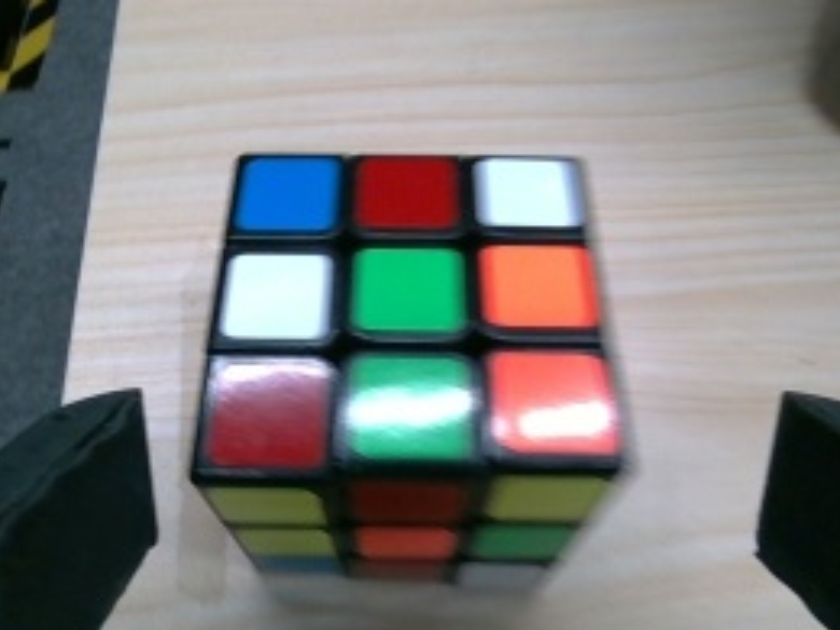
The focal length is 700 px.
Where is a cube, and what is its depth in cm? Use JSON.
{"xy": [411, 444], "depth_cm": 8.7}
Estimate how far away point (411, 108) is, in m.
0.20
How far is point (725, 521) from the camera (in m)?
0.14
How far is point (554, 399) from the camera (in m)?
0.09
